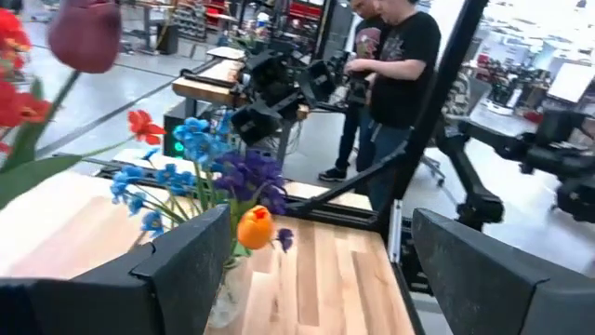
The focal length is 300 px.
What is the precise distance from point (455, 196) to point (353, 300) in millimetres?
2947

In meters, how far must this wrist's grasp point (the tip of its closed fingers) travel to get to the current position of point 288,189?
0.788

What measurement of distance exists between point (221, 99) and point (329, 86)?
1285 millimetres

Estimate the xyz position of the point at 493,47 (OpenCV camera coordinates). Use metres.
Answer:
(2.812, -1.771, 4.323)

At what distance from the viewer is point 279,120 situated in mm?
473

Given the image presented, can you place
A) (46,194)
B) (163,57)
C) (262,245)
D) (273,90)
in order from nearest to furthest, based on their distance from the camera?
(262,245) < (273,90) < (46,194) < (163,57)

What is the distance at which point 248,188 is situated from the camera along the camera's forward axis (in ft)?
1.254

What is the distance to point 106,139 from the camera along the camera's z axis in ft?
8.275

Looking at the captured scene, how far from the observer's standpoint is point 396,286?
2.148 ft

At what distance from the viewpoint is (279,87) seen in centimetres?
50.7

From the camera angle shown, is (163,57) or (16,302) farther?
(163,57)

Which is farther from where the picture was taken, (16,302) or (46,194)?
(46,194)

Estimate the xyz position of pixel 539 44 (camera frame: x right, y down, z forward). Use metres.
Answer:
(3.365, -1.761, 4.169)

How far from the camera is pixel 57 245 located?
0.530 metres

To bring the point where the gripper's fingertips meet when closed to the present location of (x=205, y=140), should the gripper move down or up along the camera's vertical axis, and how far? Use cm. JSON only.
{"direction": "up", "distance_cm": 5.5}

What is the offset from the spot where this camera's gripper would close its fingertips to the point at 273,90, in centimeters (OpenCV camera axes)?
(-5.3, -15.2, 39.6)

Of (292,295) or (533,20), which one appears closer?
(292,295)

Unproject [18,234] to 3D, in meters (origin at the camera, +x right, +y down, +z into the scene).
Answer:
(-0.503, 0.116, 0.533)

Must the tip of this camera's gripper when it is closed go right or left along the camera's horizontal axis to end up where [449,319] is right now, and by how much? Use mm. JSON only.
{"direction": "right", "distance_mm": 32}

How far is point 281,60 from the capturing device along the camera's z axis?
514 millimetres

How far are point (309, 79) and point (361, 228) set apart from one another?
0.467 metres

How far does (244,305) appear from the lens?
53.4cm

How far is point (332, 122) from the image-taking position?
4.159m

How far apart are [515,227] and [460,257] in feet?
11.605

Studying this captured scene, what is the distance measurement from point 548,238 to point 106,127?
426.4 cm

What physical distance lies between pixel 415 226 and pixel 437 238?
0.052 feet

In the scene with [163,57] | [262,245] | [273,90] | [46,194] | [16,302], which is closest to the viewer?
[16,302]
